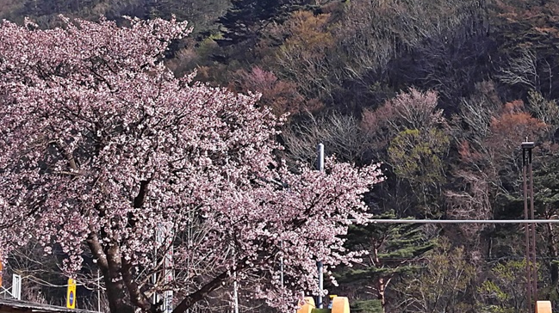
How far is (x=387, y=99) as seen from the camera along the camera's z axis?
57.9 m

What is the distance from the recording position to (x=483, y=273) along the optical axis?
47.8 meters

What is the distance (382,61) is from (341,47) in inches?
106

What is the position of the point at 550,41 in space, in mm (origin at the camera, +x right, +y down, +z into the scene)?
(14004, -5966, 56762)

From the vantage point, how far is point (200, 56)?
2653 inches

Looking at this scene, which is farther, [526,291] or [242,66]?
[242,66]

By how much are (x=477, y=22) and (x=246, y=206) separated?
150 ft

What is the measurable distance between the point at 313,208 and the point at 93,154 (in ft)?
13.0

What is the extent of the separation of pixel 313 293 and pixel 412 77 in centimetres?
3854

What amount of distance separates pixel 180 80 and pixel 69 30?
246 cm

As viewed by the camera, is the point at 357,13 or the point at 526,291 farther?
the point at 357,13

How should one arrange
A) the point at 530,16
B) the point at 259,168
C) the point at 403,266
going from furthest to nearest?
the point at 530,16
the point at 403,266
the point at 259,168

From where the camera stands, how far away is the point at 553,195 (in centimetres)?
4193

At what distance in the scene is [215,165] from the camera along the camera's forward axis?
1979 cm

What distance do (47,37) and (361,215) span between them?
668 centimetres

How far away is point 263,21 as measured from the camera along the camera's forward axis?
66253 mm

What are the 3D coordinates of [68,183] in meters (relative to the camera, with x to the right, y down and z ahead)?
(-3.60, 0.47, 18.16)

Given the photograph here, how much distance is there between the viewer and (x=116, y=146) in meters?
18.2

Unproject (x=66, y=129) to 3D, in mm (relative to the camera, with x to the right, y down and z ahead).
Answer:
(-3689, -469, 18459)

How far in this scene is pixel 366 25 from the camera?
206 ft

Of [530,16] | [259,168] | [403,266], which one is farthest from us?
[530,16]

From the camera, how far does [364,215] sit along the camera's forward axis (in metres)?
20.6

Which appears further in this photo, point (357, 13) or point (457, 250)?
point (357, 13)
